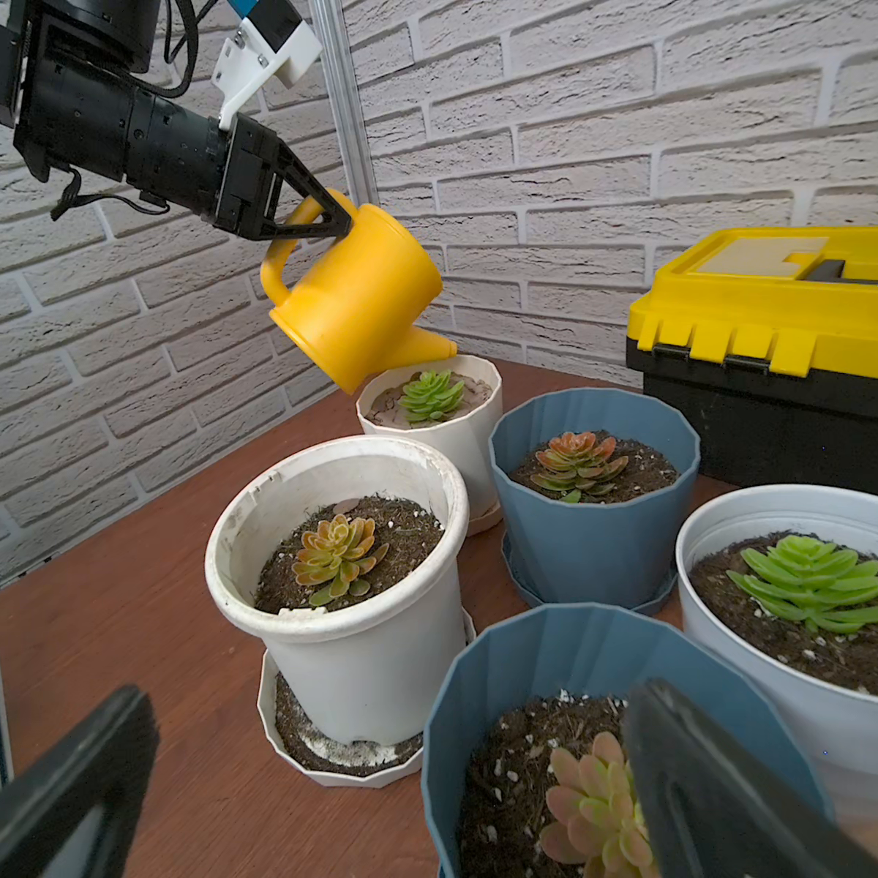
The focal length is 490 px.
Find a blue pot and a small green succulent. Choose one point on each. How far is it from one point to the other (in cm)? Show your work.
Blue pot: at (595, 550), depth ≈ 31.4 cm
Small green succulent: at (810, 580), depth ≈ 23.8 cm
Offset across the image ≈ 7.2 cm
Depth offset = 31.4 - 23.8 = 7.6 cm
Distance = √(offset across the image² + depth offset²) = √(7.2² + 7.6²) = 10.5 cm
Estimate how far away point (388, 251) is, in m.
0.38
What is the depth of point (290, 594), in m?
0.33
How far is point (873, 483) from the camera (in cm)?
36.5
